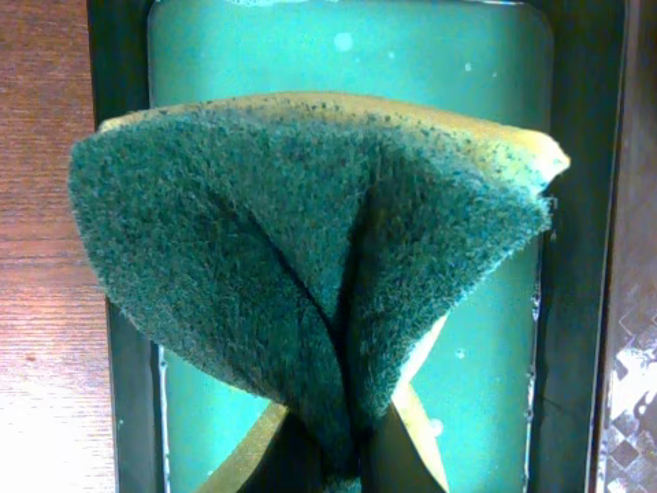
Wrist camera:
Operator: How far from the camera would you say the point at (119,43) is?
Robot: The depth of the point at (119,43) is 163 mm.
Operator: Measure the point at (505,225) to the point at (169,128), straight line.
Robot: In the real scene, the point at (505,225) and the point at (169,128) are separated by 50 mm, point to point.
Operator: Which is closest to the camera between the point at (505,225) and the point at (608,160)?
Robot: Between the point at (505,225) and the point at (608,160), the lens is nearest to the point at (505,225).
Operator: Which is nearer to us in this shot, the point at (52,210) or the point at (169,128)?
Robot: Of the point at (52,210) and the point at (169,128), nearest the camera position is the point at (169,128).
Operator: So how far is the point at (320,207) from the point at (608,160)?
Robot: A string stretched from the point at (320,207) to the point at (608,160) would measure 148 mm.
